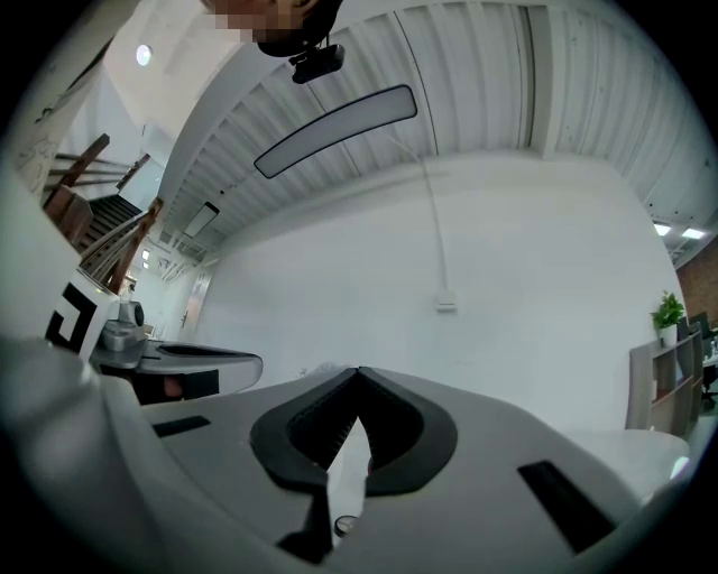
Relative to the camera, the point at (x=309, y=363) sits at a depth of 91.5 cm.
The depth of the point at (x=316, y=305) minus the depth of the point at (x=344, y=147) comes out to -16.6 cm.
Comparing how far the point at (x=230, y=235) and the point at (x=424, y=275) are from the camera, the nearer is the point at (x=424, y=275).
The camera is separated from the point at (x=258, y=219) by 213.2 cm.
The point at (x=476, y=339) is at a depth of 62.0 cm.
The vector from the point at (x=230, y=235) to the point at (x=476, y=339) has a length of 351.4 cm.
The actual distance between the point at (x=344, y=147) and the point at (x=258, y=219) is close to 161.9 cm.
